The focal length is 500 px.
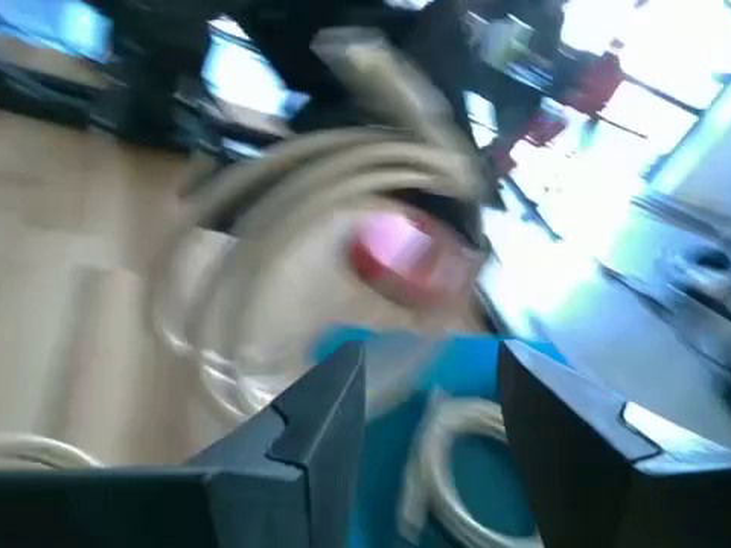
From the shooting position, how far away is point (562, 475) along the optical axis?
0.073m

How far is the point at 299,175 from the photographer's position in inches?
7.58

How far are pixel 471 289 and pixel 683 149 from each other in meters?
3.975

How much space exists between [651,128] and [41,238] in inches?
166.40

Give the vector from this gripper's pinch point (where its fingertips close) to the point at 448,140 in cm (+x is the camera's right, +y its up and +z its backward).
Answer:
(1.5, 6.9, -7.7)

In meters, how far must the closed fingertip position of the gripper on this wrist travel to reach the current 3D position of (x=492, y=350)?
0.362

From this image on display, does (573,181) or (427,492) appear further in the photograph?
(573,181)

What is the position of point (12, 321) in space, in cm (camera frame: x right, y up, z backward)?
(-24.6, -3.4, -35.5)

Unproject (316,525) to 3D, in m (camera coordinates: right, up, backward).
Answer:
(-0.006, -0.033, -0.064)

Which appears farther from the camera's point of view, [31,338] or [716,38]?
[716,38]

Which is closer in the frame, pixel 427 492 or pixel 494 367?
pixel 427 492

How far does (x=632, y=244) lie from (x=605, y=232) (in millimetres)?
252

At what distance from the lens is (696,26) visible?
3221mm

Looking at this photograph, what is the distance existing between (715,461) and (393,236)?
1.769ft

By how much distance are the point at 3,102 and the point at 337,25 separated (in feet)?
1.656

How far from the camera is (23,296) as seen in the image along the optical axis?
374 mm

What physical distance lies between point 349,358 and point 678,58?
13.950 ft

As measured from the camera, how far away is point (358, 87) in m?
0.186

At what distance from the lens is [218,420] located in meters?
0.360

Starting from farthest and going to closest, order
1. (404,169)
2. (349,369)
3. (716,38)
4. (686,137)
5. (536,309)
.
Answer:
(686,137) > (716,38) > (536,309) > (404,169) > (349,369)

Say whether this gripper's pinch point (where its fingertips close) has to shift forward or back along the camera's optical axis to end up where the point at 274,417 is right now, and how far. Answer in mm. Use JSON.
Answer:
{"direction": "back", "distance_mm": 38}

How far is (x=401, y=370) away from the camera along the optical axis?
1.337 ft

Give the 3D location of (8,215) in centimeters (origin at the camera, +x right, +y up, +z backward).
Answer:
(-29.7, 4.9, -42.4)

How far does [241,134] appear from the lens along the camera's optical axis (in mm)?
650

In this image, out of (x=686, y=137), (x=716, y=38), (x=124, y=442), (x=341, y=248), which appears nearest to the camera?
(x=124, y=442)

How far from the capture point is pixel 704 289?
10.198 feet

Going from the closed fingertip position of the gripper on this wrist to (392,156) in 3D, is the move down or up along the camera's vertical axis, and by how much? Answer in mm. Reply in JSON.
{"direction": "up", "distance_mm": 63}
